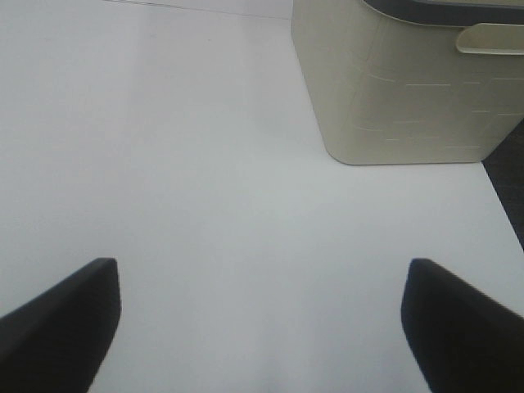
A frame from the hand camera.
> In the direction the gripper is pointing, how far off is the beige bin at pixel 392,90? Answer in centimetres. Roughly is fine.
Approx. 29 centimetres.
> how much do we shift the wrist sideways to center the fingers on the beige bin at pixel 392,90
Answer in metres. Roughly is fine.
0.13 metres right.
